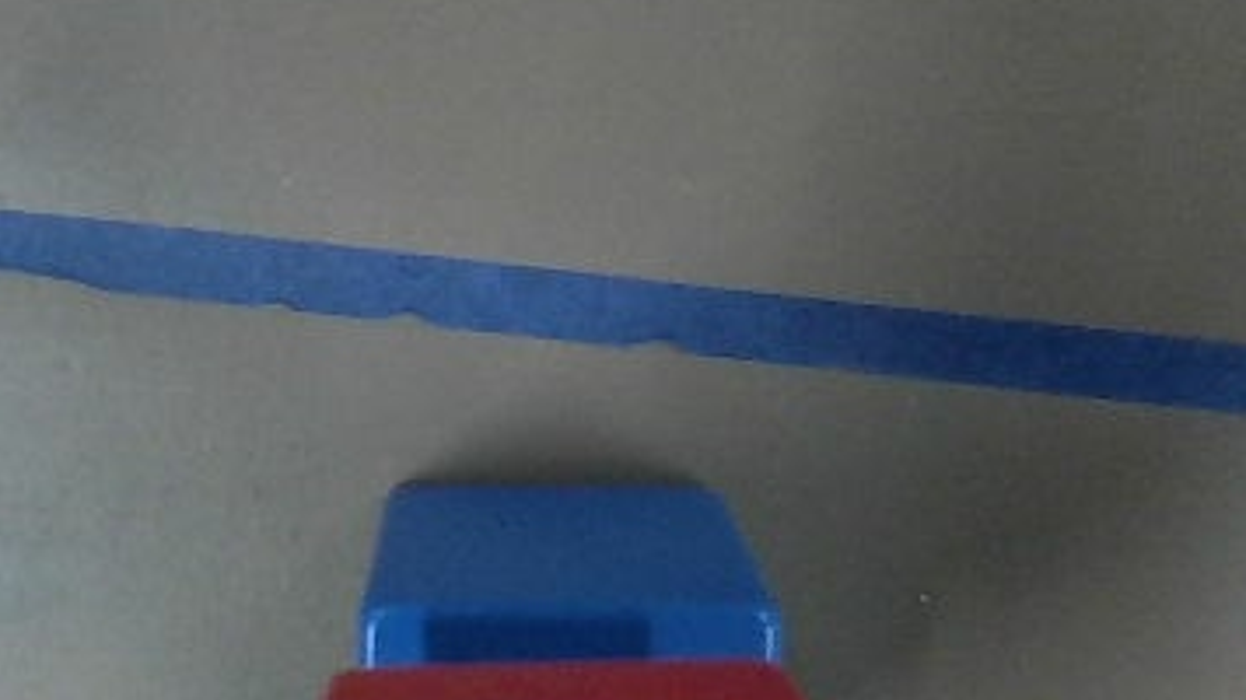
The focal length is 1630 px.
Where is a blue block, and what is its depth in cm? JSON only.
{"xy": [488, 568], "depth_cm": 19.9}
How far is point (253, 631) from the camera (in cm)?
24.0
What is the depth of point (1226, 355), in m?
0.23
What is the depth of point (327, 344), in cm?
22.7
